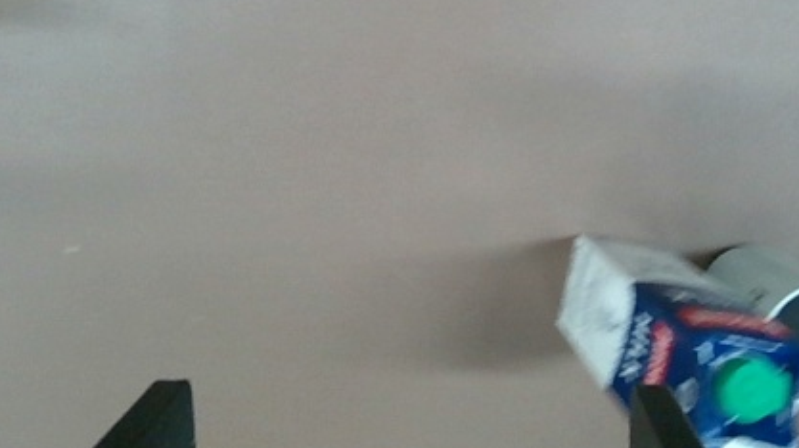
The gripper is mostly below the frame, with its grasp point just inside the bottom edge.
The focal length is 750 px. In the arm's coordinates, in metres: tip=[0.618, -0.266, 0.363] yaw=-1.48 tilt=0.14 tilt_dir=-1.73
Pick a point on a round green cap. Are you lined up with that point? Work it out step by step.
Round green cap: pixel (752, 389)
Spot straight below the gripper: (373, 174)
Error right in the image ≈ 0.177 m
Error up in the image ≈ -0.082 m
Image right, in the arm's axes = (cos(yaw), sin(yaw)) = (cos(-1.48), sin(-1.48)) = (0.091, -0.996)
Image up, in the arm's axes = (-sin(yaw), cos(yaw)) = (0.996, 0.091)
Move = error right × image right + error up × image up = 0.177 × (0.091, -0.996) + (-0.082) × (0.996, 0.091) = (-0.066, -0.184) m
Goal = tip + move = (0.618, -0.266) + (-0.066, -0.184) = (0.552, -0.450) m
Distance to move = √((-0.066)² + (-0.184)²) = 0.195 m
Lined up (within 0.02 m)? 0.195 ≥ 0.02, so no
